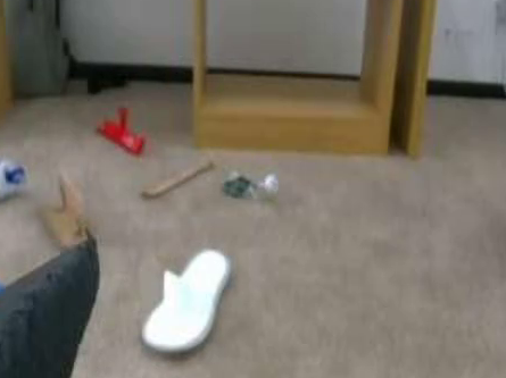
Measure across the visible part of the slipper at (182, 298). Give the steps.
Actual span ≈ 9.7 cm
Edge pixels: (164, 291), (215, 312)
Span in pixels = √((215 − 164)² + (312 − 291)²) = 55 px
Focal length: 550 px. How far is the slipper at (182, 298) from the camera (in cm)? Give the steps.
Depth = focal length × actual span ÷ span in pixels = 550 × 9.7 ÷ 55 = 97.0 cm
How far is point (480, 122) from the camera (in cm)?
201.4
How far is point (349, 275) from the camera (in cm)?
113.2
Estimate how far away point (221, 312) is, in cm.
100.8
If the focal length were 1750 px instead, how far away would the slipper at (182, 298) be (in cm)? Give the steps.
Depth = focal length × actual span ÷ span in pixels = 1750 × 9.7 ÷ 55 = 308.6 cm
